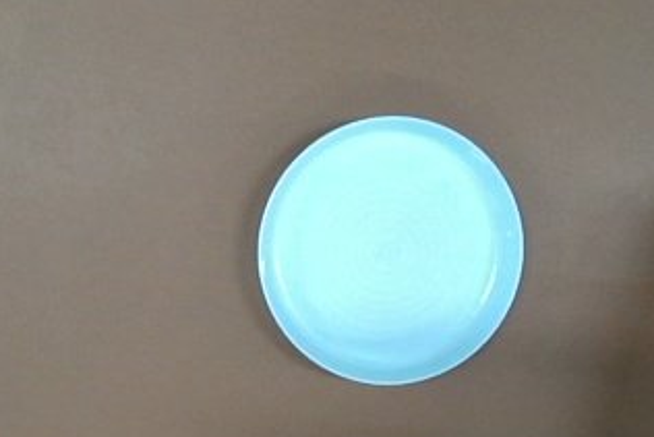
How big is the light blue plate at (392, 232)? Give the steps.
Real size ≈ 18.7 cm
Edge pixels: (391, 117), (391, 384)
Size in the image = 384 − 117 = 267 px
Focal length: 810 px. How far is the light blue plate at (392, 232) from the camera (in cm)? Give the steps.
Distance = focal length × real size ÷ size in the image = 810 × 18.7 ÷ 267 = 56.7 cm
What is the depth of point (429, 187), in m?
0.568
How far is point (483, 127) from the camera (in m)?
0.570
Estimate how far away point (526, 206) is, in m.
0.580
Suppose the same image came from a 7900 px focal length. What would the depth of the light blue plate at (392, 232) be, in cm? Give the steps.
Distance = focal length × real size ÷ size in the image = 7900 × 18.7 ÷ 267 = 553.3 cm
